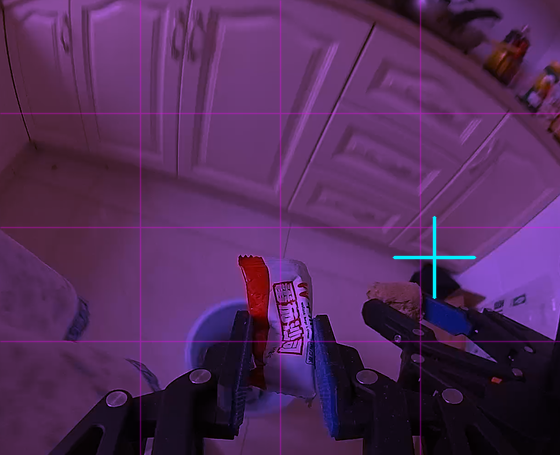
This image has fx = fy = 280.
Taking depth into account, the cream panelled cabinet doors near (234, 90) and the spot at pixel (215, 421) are 75.1 centimetres apart.
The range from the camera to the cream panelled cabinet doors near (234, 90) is 68.3 centimetres.
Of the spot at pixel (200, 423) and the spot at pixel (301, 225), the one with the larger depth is the spot at pixel (301, 225).
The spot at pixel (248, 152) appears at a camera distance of 84.1 centimetres.
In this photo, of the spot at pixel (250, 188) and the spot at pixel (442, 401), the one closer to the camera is the spot at pixel (442, 401).
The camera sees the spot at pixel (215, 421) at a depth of 6.0 centimetres.
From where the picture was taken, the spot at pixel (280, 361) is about 11.0 centimetres away.
